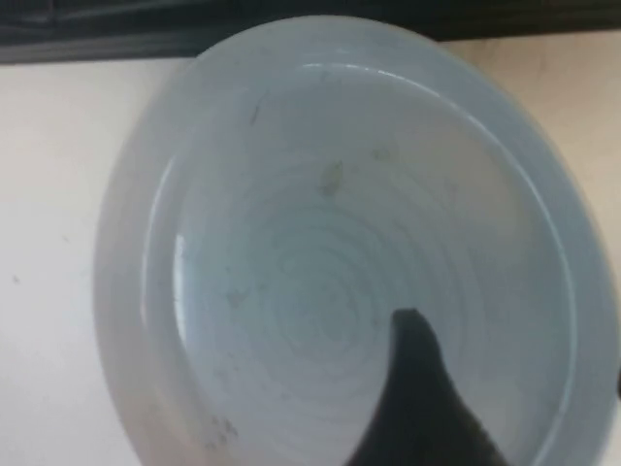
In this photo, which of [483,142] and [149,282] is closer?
[483,142]

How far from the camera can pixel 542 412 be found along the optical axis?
179 mm

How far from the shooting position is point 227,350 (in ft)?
0.799

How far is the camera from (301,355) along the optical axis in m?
0.223

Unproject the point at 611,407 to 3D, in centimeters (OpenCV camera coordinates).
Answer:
(8.8, 4.8, 16.7)

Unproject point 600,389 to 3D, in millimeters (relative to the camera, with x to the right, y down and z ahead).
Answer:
(85, 43, 169)

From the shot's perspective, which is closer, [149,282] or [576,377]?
[576,377]

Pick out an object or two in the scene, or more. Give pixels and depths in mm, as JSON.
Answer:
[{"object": "plate", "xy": [320, 243], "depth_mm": 215}]

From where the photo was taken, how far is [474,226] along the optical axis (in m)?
0.185

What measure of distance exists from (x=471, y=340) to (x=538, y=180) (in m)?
0.054

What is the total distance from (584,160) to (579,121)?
0.011m

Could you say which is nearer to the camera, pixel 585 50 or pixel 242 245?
pixel 585 50

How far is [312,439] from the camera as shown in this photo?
223 mm

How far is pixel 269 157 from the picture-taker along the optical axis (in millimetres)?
224

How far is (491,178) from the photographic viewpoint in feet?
0.595

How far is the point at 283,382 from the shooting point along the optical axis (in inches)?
9.00

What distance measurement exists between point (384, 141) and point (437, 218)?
32 millimetres

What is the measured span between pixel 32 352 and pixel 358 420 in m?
0.202
